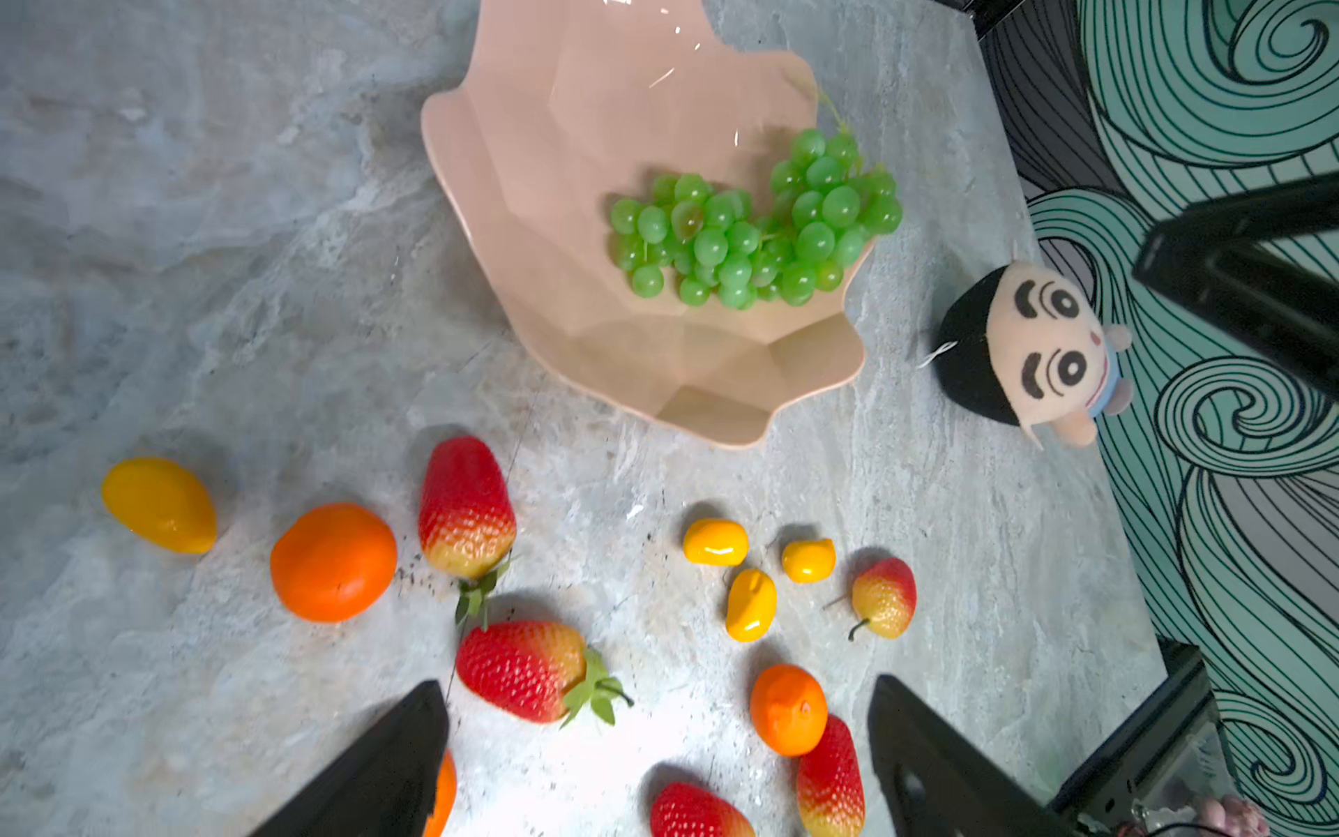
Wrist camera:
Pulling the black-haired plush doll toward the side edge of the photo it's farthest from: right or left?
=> left
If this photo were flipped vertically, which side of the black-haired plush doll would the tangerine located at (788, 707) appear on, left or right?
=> left
